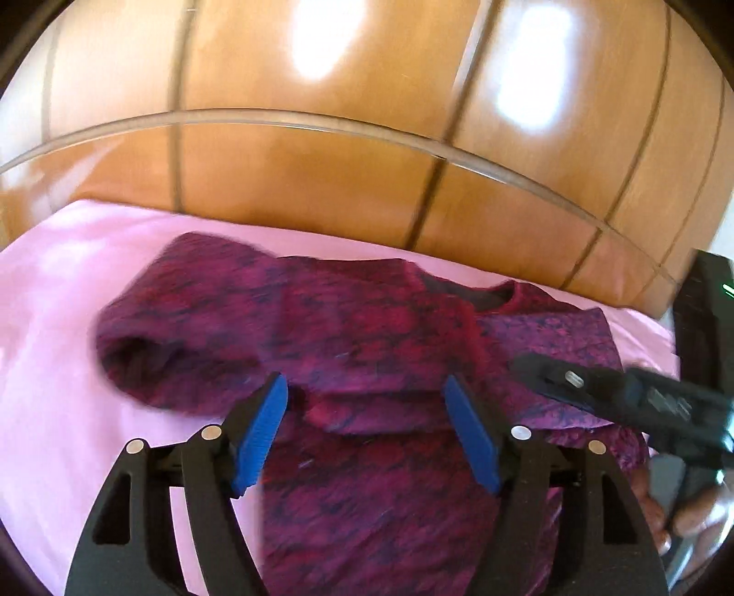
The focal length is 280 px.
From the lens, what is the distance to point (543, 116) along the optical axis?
29.4cm

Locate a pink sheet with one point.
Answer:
(69, 294)

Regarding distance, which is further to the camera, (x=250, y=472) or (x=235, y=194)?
(x=235, y=194)

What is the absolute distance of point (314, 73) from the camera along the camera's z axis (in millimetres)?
259

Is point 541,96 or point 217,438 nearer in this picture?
point 217,438

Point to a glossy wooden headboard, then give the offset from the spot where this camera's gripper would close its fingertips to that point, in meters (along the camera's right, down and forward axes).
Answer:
(348, 151), offset (-0.025, -0.245, 0.215)

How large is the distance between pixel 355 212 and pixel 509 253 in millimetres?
301

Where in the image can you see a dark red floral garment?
(367, 349)

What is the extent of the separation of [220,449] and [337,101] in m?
0.375

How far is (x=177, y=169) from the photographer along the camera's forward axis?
32.5 cm

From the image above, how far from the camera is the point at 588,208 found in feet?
1.335

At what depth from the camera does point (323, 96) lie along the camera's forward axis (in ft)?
0.932

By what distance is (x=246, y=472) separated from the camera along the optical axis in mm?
67

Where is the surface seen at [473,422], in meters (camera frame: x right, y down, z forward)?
(0.036, 0.039, 0.085)

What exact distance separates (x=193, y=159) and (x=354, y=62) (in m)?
0.265

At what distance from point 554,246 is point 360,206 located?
399mm

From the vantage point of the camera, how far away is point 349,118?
310 millimetres

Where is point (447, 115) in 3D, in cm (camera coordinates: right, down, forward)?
(10.8, -25.7, 30.8)

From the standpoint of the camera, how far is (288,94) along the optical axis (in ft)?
0.907

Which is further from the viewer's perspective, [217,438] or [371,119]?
[371,119]
